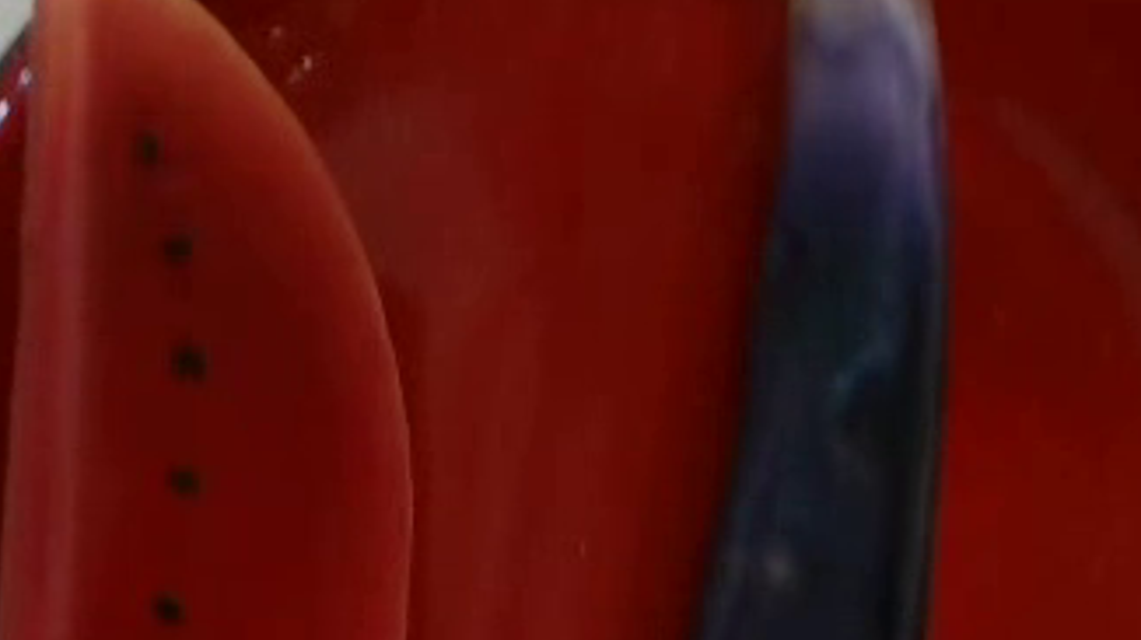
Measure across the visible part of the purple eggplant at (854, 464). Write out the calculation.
True span ≈ 3.0 cm
Endpoints: (738, 446), (935, 478)
Apparent span = sqrt((935 - 738)^2 + (478 - 446)^2) = 200 px
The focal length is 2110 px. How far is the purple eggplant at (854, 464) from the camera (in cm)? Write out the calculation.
Distance = focal length * true span / apparent span = 2110 * 3.0 / 200 = 31.6 cm
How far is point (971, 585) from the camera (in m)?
0.342
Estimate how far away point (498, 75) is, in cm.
37.7
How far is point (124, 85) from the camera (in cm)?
30.6
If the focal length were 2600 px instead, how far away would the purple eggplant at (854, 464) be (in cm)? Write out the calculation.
Distance = focal length * true span / apparent span = 2600 * 3.0 / 200 = 39.0 cm
